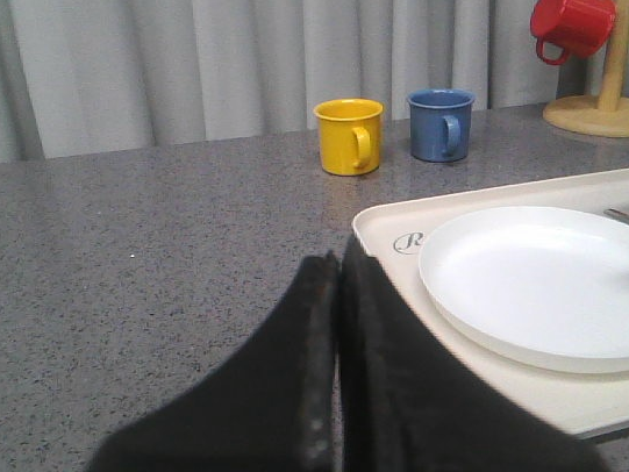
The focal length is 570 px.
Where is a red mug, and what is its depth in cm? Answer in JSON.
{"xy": [572, 19], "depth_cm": 68.0}
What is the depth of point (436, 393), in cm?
6.9
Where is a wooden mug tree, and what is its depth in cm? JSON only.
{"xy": [606, 114], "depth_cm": 75.8}
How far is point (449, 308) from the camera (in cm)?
37.0
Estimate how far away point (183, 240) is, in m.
0.512
